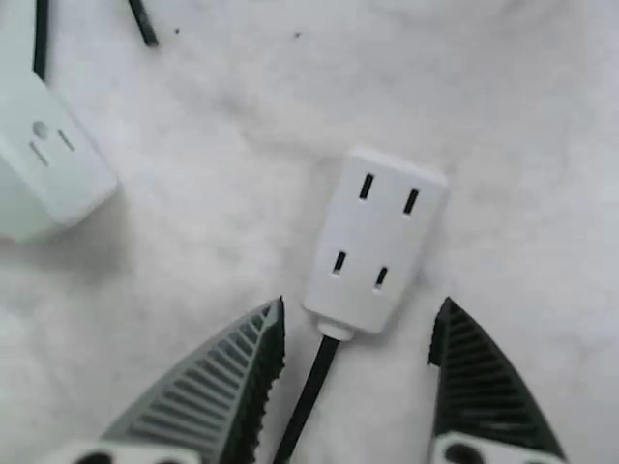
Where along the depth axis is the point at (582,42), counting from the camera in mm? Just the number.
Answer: 119
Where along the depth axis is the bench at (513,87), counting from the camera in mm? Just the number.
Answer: 124
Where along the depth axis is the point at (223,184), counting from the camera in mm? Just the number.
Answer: 142
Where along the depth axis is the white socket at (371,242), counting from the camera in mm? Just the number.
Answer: 120
